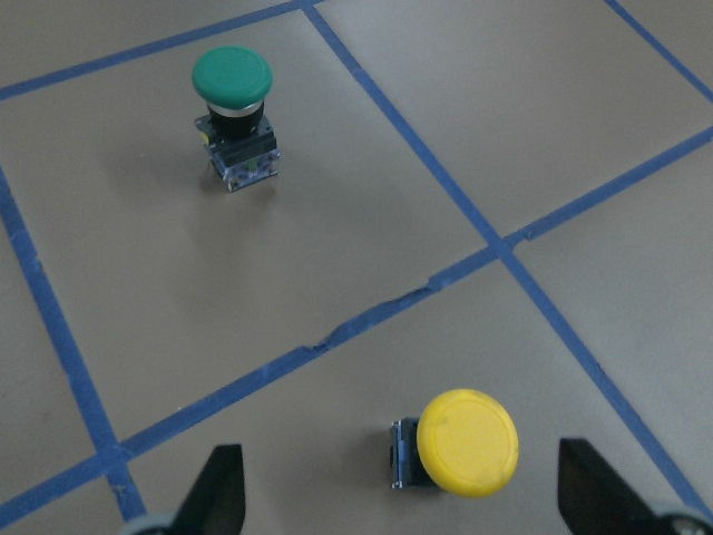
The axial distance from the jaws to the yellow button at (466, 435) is 2.9 cm.
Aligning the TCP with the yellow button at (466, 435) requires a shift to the right.
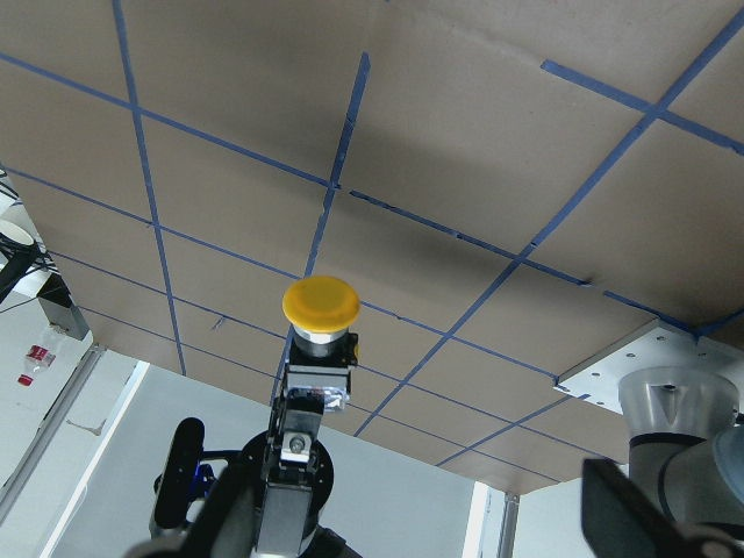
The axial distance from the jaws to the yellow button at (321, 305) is 17.5 cm.
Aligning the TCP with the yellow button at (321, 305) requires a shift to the left.
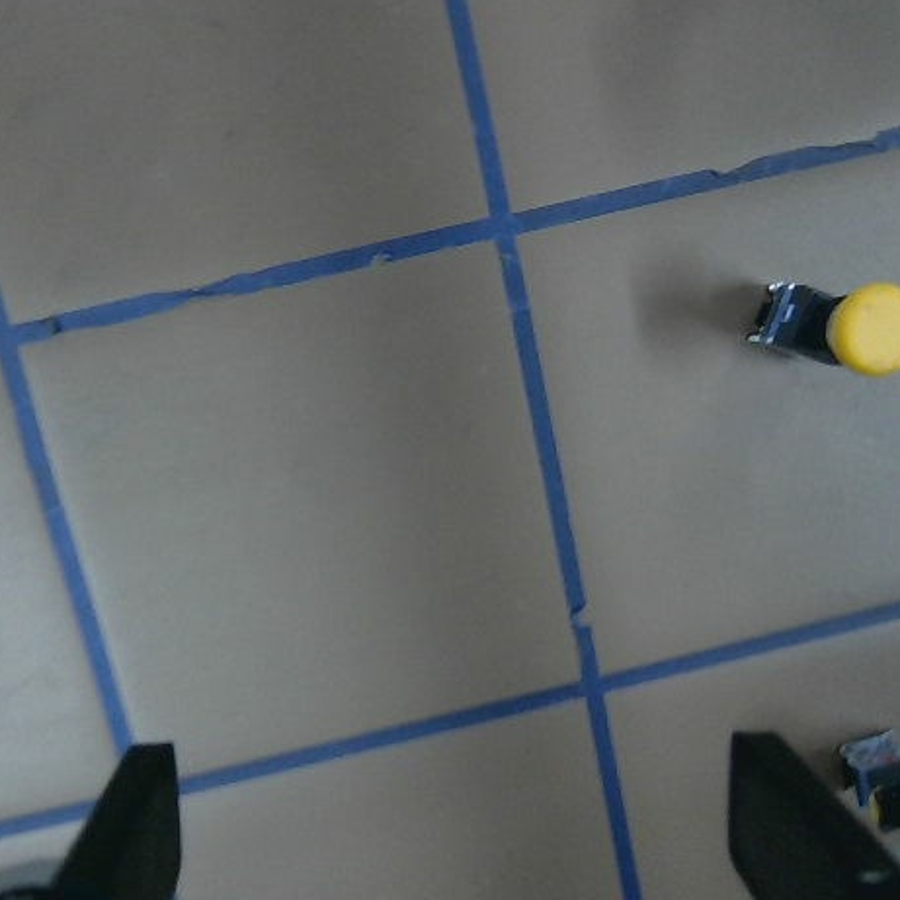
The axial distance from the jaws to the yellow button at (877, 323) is 21.9 cm.
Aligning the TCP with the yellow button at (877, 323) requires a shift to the right.
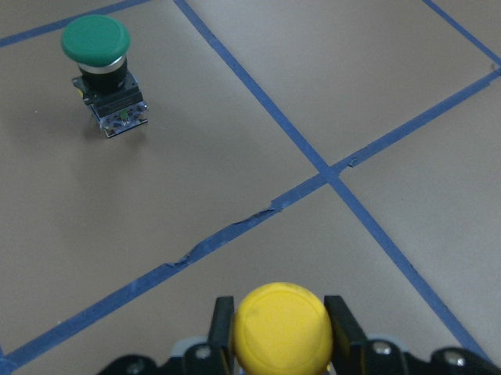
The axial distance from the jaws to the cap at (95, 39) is 6.6 cm.
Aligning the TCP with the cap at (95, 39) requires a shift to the left.
